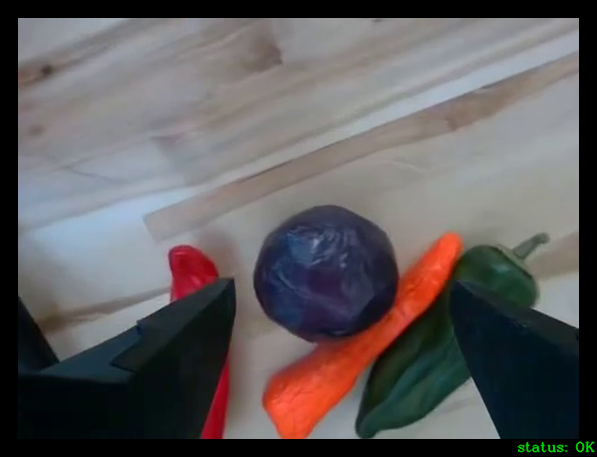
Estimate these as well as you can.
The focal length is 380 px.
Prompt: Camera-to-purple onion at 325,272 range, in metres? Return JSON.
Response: {"value_m": 0.16}

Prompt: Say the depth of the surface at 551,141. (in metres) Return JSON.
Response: {"value_m": 0.19}

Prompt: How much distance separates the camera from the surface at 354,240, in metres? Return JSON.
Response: {"value_m": 0.16}

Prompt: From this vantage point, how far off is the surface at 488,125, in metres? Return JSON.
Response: {"value_m": 0.19}

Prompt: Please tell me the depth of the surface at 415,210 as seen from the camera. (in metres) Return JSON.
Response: {"value_m": 0.20}

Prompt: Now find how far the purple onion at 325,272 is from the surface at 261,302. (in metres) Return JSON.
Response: {"value_m": 0.04}

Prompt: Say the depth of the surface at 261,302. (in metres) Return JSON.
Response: {"value_m": 0.18}

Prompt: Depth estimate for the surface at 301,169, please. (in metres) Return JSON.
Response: {"value_m": 0.19}

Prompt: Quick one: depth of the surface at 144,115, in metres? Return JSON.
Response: {"value_m": 0.19}

